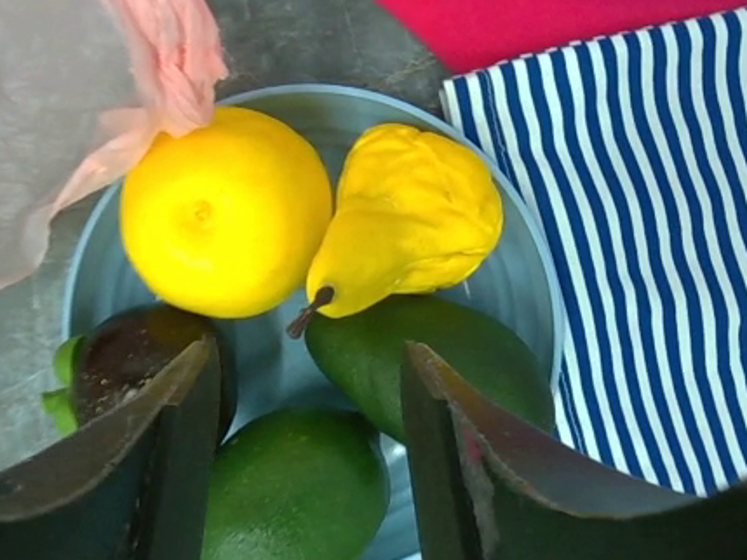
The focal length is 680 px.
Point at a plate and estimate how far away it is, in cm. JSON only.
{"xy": [284, 105], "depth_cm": 26.7}
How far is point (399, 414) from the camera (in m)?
0.241
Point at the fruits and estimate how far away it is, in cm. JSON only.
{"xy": [225, 211], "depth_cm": 22.0}
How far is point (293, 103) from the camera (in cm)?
26.6
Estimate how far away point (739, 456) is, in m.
0.281
